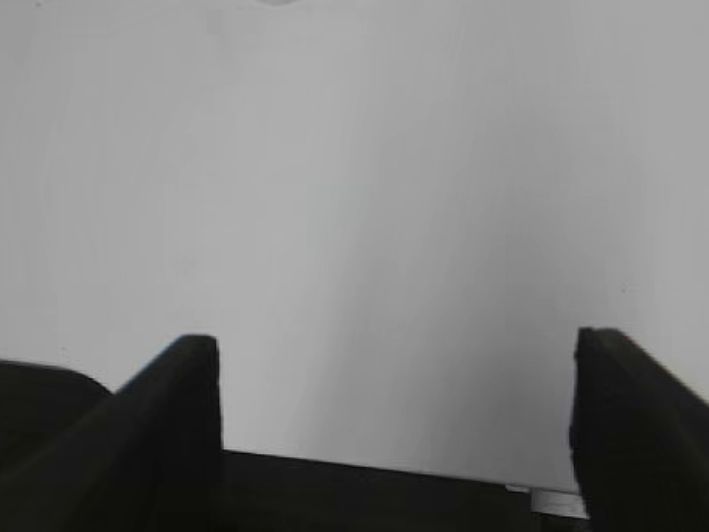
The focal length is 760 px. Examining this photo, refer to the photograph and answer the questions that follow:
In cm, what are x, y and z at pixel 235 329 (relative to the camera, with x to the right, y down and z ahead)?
(-4.9, 2.6, 32.4)

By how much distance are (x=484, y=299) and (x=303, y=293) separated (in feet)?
0.253

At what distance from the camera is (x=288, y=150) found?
1.133 feet

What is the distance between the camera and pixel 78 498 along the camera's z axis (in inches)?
3.08

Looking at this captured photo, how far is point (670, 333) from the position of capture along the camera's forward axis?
31.9 centimetres

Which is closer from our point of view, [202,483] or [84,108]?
[202,483]

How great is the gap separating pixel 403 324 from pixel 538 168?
0.095 metres

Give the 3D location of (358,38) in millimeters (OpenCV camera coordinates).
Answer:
(2, -109, 360)

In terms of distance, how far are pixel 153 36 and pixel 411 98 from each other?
0.124m

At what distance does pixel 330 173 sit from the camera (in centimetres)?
34.2

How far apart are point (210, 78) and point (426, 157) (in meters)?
0.107

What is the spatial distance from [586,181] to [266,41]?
0.163 meters

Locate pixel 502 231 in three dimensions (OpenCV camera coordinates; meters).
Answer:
(0.066, -0.015, 0.333)

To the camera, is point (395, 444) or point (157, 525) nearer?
point (157, 525)

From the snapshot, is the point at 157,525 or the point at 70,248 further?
the point at 70,248

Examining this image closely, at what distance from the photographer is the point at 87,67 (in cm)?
35.8

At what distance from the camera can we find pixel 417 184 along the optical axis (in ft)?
1.114

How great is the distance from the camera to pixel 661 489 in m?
0.087

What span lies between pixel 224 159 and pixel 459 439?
0.158 m

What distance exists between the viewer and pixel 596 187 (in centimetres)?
33.8

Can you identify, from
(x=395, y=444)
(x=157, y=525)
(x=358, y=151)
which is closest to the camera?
(x=157, y=525)

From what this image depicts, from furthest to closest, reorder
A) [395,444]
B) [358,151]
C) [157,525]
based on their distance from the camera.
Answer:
[358,151], [395,444], [157,525]

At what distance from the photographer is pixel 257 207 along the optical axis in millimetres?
338
